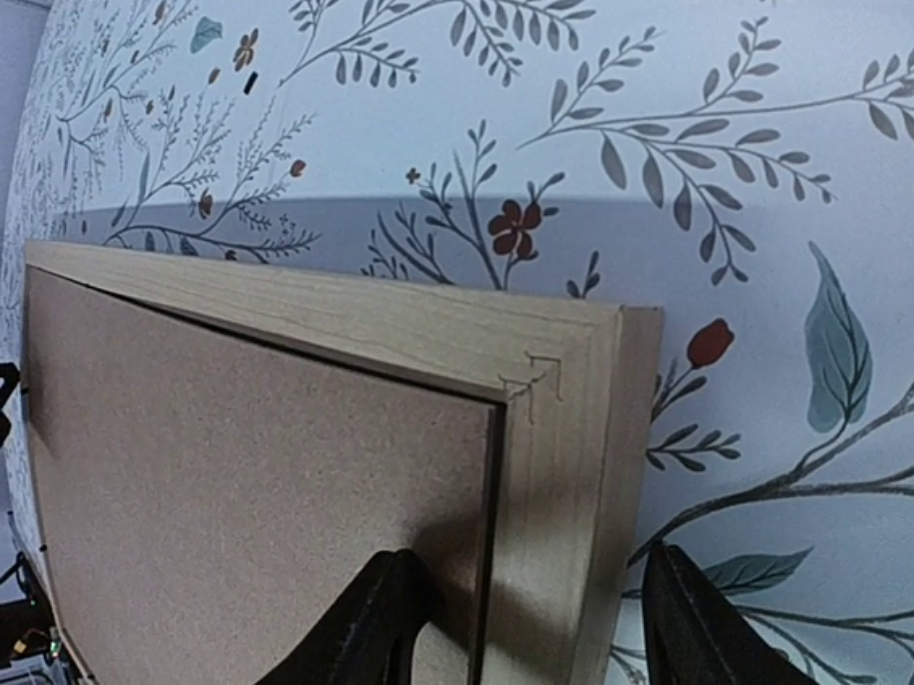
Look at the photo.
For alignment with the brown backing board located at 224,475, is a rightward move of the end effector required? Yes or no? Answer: No.
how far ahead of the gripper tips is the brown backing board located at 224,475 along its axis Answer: 34 mm in the pointing direction.
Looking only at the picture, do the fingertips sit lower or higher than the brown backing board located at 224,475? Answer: In the picture, the fingertips appear lower than the brown backing board located at 224,475.
